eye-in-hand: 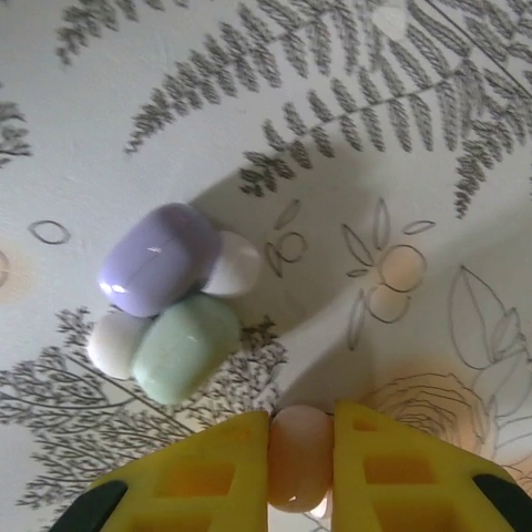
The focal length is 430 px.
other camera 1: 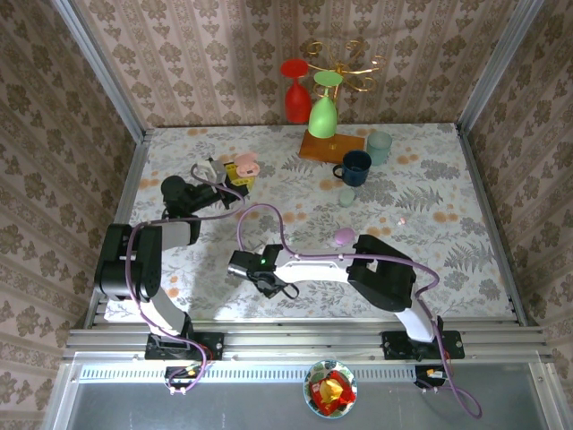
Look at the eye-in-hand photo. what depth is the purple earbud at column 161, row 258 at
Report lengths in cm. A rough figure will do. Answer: 7 centimeters.
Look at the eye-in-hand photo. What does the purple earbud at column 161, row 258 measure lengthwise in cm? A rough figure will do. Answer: 2 centimeters.
